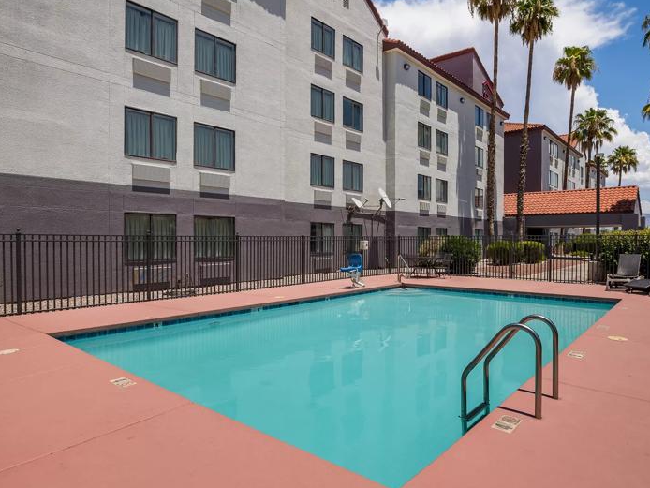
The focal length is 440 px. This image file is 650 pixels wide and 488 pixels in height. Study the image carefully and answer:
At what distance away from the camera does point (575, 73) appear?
36.2 m

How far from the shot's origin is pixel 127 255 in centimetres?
1475

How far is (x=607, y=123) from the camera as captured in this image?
149 feet

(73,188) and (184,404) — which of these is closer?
(184,404)

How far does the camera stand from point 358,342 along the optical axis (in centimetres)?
975

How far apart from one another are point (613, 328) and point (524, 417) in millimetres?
5468

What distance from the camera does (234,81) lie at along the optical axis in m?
17.4

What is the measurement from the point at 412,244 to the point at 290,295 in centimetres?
1304

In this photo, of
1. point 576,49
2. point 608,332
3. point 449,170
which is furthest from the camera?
point 576,49

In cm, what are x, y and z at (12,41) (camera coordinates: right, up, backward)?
(-831, 543, -1225)

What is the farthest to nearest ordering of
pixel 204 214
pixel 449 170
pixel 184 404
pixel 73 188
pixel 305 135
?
pixel 449 170 → pixel 305 135 → pixel 204 214 → pixel 73 188 → pixel 184 404

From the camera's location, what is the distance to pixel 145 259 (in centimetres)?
1523

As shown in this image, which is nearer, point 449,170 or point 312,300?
point 312,300

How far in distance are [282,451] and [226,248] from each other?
46.3 feet

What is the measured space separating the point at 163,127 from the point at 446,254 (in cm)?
1285

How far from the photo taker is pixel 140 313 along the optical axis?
11.0 m

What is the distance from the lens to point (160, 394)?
5311 mm

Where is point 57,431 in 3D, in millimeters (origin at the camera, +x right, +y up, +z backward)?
(-2495, -1755, -4336)

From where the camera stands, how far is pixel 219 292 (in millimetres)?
14887

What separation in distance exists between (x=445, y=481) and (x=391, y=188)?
898 inches

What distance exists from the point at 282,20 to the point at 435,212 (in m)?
15.5

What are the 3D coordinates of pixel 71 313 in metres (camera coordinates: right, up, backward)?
(-6.03, -1.65, -10.99)

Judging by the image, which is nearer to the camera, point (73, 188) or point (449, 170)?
point (73, 188)
